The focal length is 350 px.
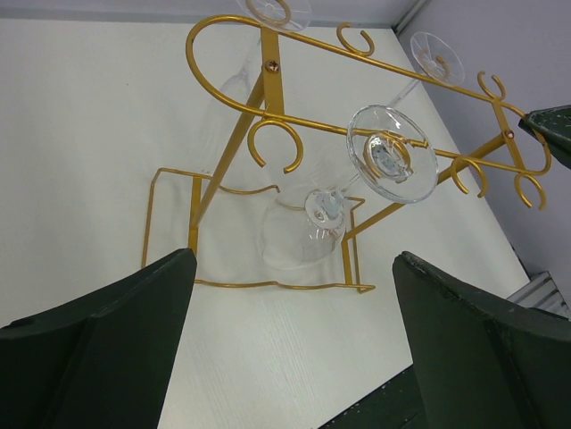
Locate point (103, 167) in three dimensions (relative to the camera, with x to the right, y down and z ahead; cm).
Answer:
(-26.3, -6.7, 48.6)

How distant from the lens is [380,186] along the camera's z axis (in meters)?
0.215

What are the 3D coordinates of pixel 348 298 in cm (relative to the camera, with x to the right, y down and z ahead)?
(9.5, 13.6, 56.8)

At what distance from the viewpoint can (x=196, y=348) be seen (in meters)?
0.452

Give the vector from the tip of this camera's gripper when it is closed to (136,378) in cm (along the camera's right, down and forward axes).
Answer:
(-4.4, 2.7, -5.2)

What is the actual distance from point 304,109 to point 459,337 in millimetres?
636

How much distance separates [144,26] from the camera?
0.603 m

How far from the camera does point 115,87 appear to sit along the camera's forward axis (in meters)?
0.539

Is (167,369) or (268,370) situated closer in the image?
(167,369)

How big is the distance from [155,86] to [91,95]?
9.7 centimetres

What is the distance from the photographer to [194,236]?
1.595ft

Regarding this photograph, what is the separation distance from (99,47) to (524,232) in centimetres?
94.7

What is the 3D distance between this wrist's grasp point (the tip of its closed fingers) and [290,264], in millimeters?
398

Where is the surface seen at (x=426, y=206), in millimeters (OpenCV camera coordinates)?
(284, -19, 721)

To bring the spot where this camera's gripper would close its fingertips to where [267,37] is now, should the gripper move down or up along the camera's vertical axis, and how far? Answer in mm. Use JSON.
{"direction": "up", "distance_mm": 138}

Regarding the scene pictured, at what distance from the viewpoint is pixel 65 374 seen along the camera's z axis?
68 millimetres

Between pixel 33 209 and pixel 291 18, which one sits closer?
pixel 291 18

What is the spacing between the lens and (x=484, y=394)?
3.07 inches

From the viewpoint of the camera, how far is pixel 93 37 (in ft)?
1.817

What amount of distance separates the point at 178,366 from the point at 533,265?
81.1 centimetres

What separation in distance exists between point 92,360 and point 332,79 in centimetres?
75.4

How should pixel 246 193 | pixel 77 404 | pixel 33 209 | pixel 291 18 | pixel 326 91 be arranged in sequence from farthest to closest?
1. pixel 326 91
2. pixel 246 193
3. pixel 33 209
4. pixel 291 18
5. pixel 77 404

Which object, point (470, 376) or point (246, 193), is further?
point (246, 193)

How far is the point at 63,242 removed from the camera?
0.433 metres

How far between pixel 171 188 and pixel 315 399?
0.367 meters

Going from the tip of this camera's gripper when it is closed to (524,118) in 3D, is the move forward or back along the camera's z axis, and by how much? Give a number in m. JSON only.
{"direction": "forward", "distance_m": 0.187}

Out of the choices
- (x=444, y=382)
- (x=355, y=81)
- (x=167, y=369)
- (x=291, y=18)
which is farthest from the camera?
(x=355, y=81)
